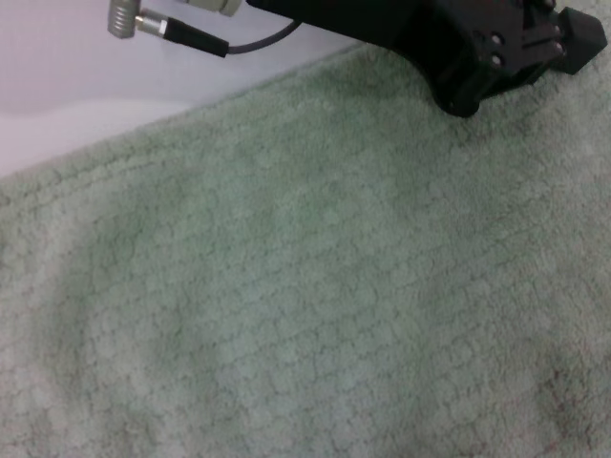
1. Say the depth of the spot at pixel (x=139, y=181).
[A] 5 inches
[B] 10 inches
B
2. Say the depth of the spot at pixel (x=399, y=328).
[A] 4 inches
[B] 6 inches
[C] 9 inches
C
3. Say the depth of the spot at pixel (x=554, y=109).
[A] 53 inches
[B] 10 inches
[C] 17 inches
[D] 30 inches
B
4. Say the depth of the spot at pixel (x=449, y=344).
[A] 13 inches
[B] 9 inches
B
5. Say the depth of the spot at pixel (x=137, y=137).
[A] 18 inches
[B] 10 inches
B
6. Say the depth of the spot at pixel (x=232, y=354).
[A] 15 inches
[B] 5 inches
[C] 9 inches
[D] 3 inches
C
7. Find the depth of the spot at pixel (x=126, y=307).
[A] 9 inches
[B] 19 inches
A
